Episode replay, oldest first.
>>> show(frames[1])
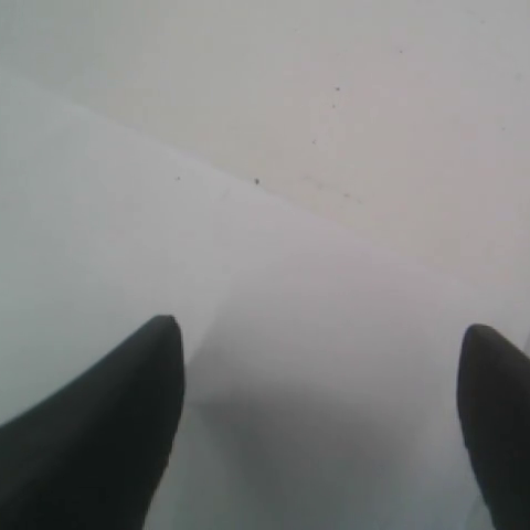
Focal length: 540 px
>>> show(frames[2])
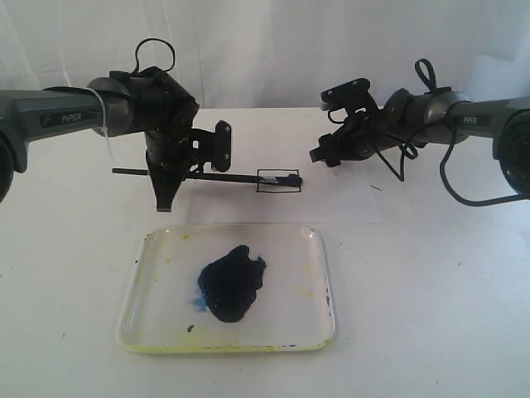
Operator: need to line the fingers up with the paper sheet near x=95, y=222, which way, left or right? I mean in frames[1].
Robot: Left
